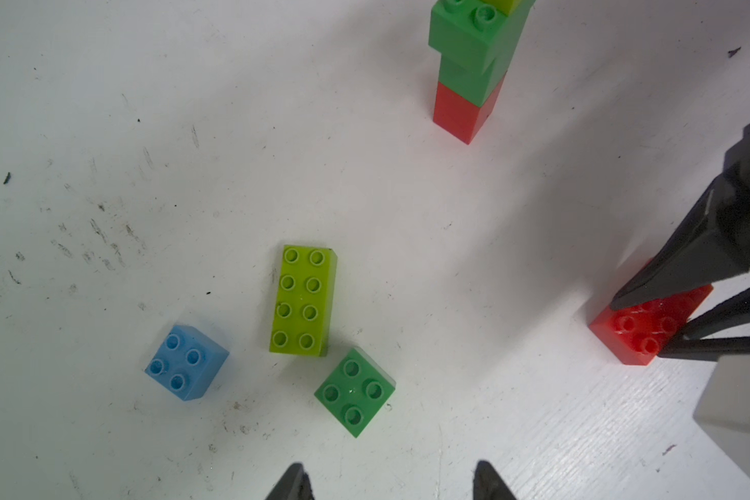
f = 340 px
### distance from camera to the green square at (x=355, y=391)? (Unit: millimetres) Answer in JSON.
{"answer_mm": 183}

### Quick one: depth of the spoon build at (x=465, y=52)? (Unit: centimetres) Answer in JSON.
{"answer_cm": 16.5}

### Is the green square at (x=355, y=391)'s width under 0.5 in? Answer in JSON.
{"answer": false}

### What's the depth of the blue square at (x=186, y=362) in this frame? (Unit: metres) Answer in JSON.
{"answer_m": 0.205}

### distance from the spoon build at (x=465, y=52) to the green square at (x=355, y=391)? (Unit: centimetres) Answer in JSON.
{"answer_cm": 16.7}

